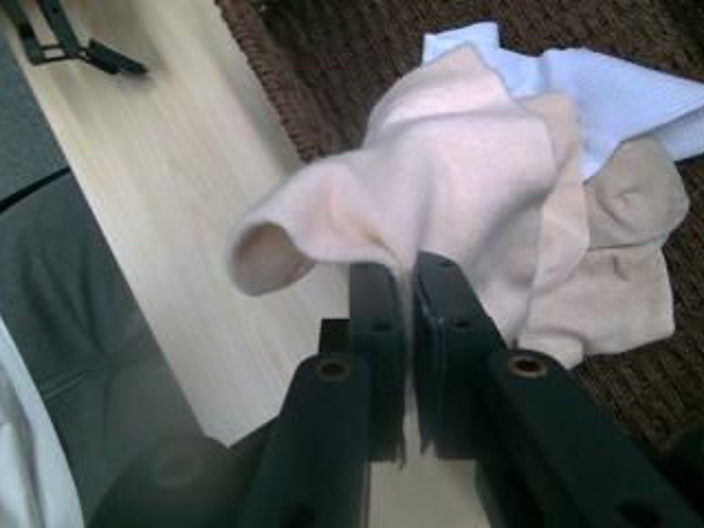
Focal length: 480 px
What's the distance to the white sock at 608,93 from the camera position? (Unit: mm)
283
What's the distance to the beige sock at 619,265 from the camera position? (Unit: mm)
274
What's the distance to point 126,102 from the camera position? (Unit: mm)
358
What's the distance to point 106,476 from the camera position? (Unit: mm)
427
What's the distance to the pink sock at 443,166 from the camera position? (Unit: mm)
136
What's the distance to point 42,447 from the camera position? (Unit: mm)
419
